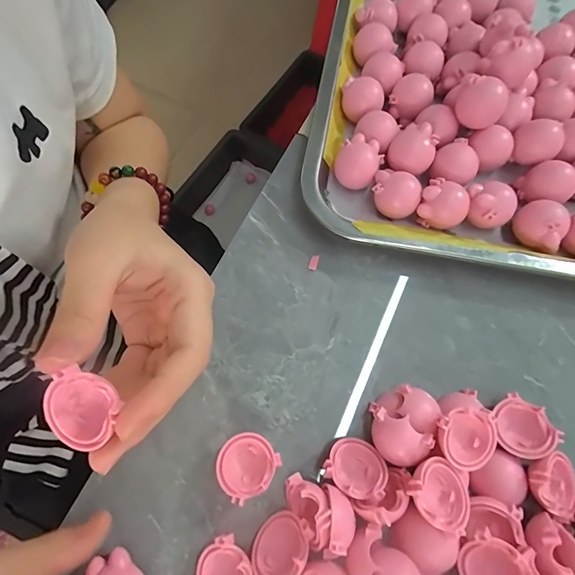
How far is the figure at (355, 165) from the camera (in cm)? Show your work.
Edges: (374, 139), (344, 187)
True size ≈ 3.8 cm
Size in the image = √((374 − 344)² + (187 − 139)²) = 57 px
Focal length ≈ 350 px
Distance from the camera = focal length × true size / size in the image = 350 × 3.8 / 57 = 23.3 cm
